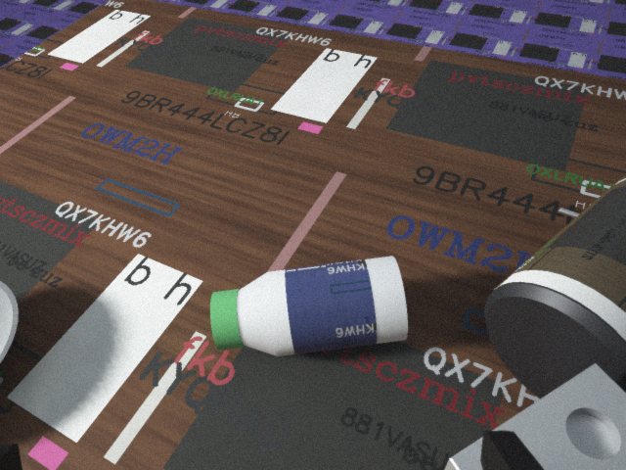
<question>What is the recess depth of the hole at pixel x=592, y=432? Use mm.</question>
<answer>5</answer>
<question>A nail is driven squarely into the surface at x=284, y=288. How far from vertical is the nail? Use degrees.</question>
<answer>1</answer>
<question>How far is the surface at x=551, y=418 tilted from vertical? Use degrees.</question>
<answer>90</answer>
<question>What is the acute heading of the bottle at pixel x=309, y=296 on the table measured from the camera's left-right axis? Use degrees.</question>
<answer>6</answer>
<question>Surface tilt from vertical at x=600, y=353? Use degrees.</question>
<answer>0</answer>
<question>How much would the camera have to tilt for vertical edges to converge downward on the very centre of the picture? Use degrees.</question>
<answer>41</answer>
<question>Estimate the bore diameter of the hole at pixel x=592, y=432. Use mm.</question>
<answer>16</answer>
